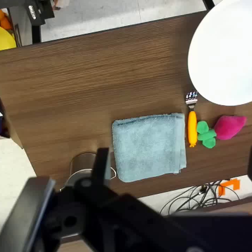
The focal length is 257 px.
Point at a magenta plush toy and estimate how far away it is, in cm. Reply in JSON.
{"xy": [230, 126], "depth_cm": 57.7}
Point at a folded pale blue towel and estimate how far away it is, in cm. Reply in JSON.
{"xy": [148, 147], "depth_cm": 60.8}
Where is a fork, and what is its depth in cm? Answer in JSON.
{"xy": [192, 127], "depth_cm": 60.0}
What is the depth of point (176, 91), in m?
0.559
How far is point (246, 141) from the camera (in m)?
0.655
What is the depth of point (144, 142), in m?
0.600
